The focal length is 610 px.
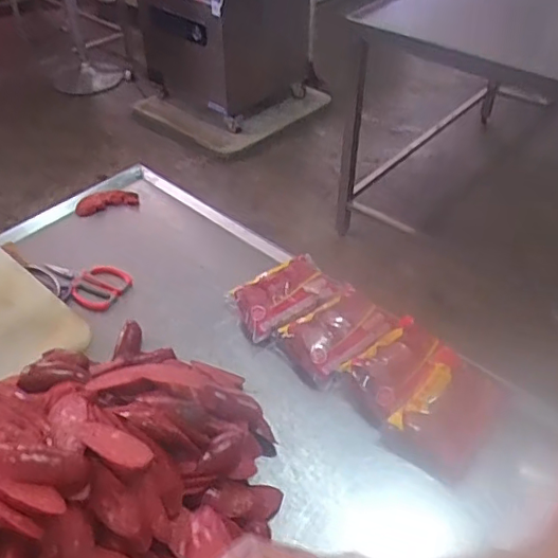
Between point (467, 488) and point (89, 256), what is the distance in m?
0.639

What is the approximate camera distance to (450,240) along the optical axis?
182.8 cm

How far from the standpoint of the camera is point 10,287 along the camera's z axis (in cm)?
85.2

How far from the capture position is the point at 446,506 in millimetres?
645

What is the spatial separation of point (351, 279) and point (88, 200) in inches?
49.56

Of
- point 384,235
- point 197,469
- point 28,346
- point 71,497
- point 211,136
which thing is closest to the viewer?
point 71,497

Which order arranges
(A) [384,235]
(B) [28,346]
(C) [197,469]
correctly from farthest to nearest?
(A) [384,235] → (B) [28,346] → (C) [197,469]

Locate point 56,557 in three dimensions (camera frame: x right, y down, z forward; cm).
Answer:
(-17.8, 22.3, 48.6)

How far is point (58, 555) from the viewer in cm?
48.7

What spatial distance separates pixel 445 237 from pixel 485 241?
116 mm

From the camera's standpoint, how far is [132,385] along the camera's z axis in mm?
679

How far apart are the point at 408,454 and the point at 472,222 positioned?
48.01 inches

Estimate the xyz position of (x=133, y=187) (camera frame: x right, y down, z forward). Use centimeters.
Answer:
(-25.4, -15.9, 106.0)

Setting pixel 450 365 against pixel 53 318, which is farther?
pixel 53 318

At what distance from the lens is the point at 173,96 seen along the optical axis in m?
2.804

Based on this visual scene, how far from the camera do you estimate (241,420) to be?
2.260 feet

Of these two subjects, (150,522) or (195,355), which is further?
(195,355)

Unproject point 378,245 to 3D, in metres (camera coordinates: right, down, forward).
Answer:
(0.327, -0.111, 1.987)

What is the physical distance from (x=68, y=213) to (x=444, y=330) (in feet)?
4.726

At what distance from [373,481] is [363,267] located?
143.9 cm

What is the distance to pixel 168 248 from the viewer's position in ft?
3.143

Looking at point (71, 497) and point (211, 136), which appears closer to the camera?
point (71, 497)

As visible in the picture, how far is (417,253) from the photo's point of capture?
1.921 metres
